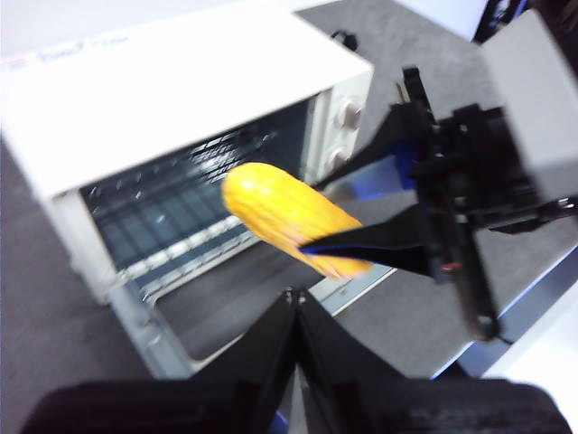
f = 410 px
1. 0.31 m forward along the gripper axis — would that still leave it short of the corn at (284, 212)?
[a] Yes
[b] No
b
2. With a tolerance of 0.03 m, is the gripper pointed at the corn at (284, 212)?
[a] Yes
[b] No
a
